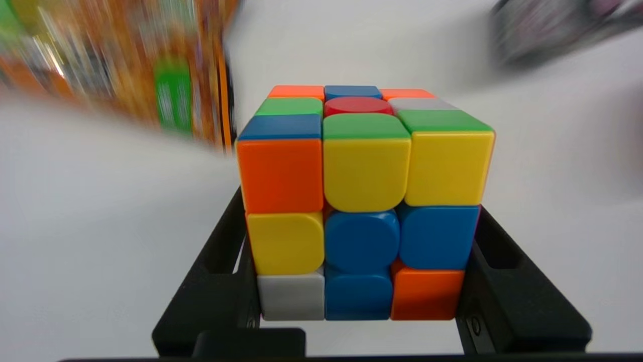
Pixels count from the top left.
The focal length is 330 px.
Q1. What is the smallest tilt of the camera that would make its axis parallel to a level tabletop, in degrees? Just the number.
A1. 85

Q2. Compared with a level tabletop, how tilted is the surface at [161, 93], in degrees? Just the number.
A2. 18

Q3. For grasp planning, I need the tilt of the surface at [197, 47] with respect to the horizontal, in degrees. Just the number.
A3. 32

